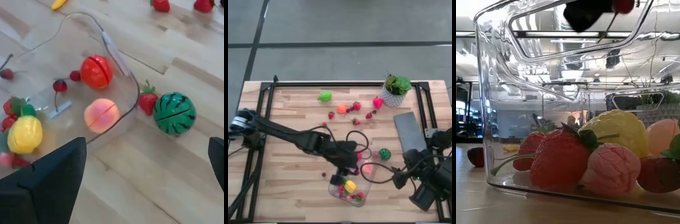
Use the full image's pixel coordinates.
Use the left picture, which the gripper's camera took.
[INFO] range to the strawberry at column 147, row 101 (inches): 12.2
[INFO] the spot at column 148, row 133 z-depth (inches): 12.7
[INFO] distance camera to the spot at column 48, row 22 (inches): 17.0
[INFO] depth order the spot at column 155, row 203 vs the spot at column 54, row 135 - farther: spot at column 54, row 135
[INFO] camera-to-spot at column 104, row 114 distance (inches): 11.8
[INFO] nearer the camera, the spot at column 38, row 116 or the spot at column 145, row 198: spot at column 145, row 198
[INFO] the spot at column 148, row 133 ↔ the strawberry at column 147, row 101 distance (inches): 2.1
